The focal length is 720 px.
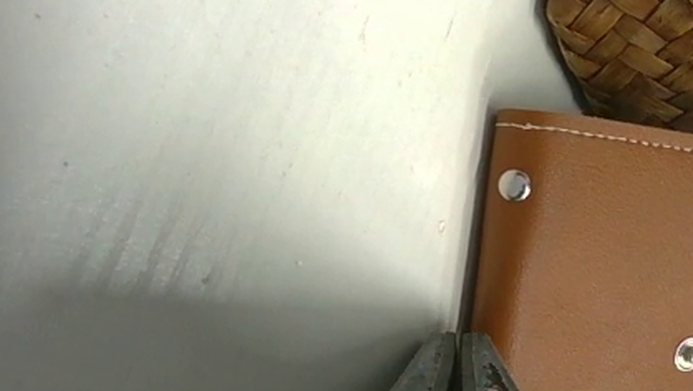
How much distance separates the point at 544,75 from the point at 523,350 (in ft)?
0.215

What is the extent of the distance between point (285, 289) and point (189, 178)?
0.080 feet

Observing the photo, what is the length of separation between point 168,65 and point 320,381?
0.184 ft

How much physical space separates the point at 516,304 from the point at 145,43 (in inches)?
3.73

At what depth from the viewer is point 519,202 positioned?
149mm

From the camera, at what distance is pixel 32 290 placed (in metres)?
0.081

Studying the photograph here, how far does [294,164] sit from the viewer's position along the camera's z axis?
0.109 metres

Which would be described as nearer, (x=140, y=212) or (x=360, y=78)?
(x=140, y=212)

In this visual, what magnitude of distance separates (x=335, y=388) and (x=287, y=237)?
3.0 cm

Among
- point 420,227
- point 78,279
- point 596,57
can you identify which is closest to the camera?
point 78,279

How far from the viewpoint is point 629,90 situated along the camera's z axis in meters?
0.171

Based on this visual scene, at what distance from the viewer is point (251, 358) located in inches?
4.20

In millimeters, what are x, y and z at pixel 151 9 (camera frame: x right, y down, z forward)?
(-22, -21, 89)

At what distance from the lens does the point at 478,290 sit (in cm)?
15.3

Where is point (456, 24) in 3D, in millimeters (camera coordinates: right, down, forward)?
(21, -32, 138)

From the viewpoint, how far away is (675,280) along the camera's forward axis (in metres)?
0.154

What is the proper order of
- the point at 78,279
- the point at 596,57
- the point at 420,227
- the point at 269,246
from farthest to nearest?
the point at 596,57 → the point at 420,227 → the point at 269,246 → the point at 78,279

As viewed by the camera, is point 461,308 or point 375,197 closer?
point 375,197

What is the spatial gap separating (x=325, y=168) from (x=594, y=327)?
78mm

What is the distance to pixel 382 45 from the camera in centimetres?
12.1

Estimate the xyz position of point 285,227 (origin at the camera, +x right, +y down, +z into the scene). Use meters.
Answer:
(-0.008, 0.005, 0.109)

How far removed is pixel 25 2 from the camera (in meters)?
0.078

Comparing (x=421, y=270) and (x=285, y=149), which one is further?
(x=421, y=270)
